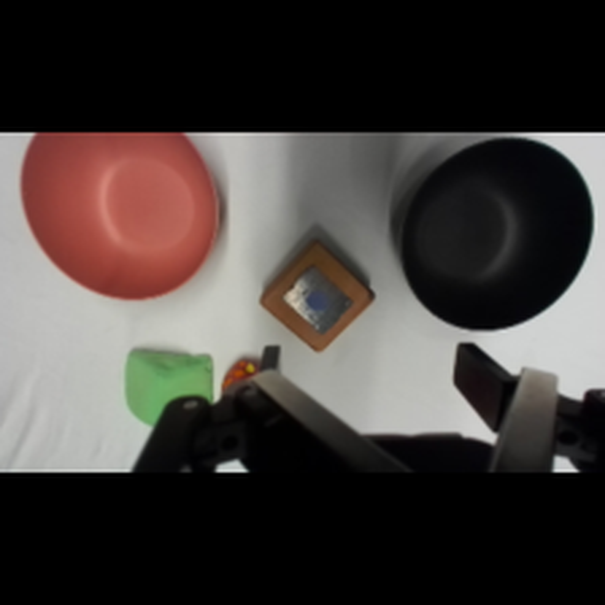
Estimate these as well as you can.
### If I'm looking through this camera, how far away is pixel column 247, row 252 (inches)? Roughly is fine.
14in.

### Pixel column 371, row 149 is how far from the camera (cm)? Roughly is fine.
34cm.

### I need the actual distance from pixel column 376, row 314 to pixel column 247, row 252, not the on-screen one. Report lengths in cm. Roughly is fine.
17cm.

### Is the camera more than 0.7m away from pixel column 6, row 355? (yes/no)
No.

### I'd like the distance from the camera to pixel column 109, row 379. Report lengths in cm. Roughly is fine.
40cm.

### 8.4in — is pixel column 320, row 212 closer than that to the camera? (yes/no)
No.

